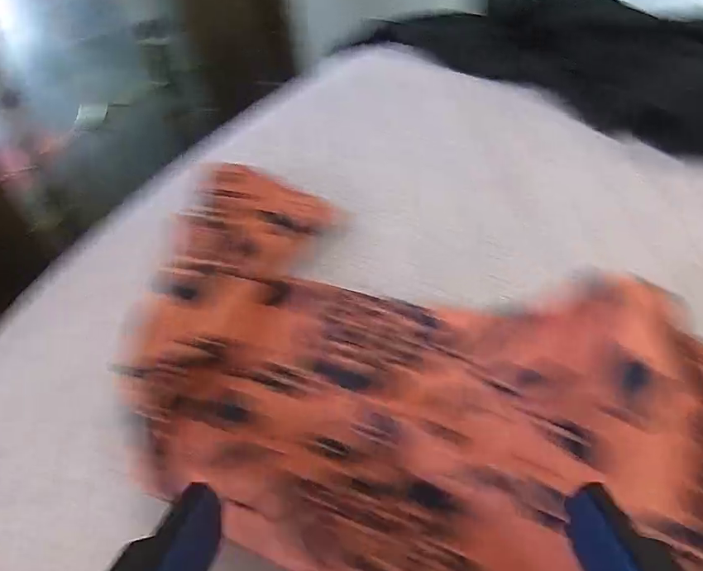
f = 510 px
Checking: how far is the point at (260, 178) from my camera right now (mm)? approximately 348 mm
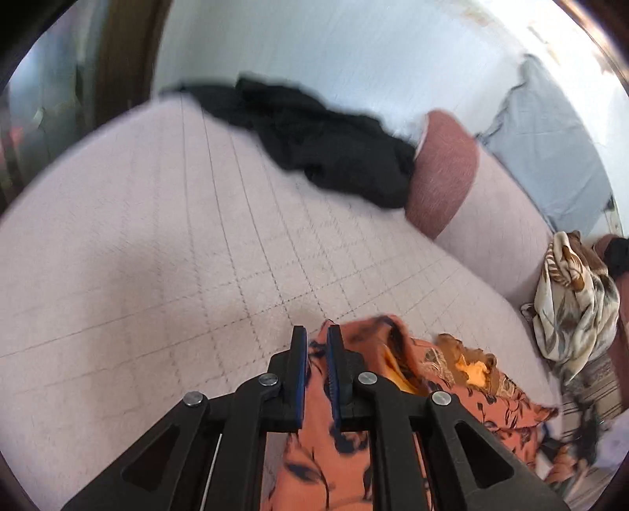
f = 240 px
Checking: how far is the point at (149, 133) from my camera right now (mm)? approximately 248 mm
